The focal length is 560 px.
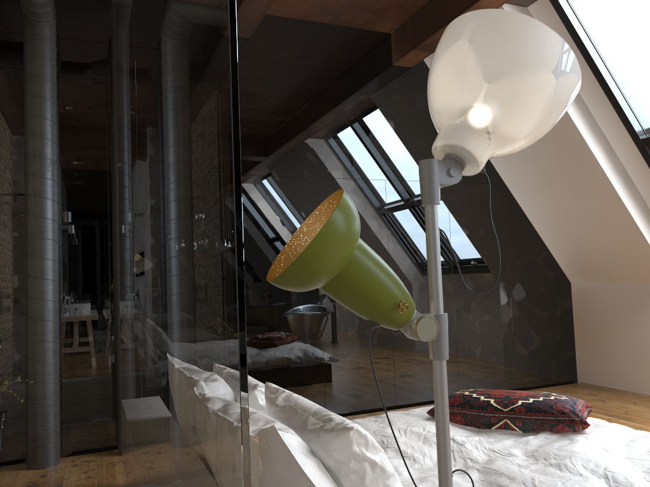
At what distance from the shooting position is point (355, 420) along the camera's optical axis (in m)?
2.89

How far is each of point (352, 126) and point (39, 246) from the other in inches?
105

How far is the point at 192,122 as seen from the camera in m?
0.94

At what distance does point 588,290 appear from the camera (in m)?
5.58

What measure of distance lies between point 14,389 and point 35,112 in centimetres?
186

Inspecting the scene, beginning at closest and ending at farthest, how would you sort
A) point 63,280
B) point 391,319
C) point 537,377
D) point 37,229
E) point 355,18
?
point 391,319 < point 37,229 < point 63,280 < point 355,18 < point 537,377

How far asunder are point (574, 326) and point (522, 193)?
4.93 feet

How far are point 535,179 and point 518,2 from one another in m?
1.61

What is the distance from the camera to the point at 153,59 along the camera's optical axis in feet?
4.82

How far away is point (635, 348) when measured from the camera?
510 centimetres

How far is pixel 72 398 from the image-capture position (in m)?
3.93

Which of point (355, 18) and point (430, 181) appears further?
point (355, 18)

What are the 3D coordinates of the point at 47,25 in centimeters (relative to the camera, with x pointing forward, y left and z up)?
(381, 188, 148)

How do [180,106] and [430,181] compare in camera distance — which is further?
[180,106]

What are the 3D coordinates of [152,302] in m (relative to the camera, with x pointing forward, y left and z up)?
(1.56, 0.48, -0.16)

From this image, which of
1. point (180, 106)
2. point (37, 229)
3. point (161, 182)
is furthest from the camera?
point (37, 229)

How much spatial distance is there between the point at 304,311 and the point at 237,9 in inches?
94.3

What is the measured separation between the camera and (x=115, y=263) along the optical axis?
3.92 metres

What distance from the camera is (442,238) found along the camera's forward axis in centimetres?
520

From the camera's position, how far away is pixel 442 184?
937 millimetres

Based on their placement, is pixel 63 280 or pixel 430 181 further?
pixel 63 280

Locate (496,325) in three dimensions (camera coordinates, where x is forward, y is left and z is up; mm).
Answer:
(5367, -1631, -784)

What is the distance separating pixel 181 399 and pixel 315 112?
398cm
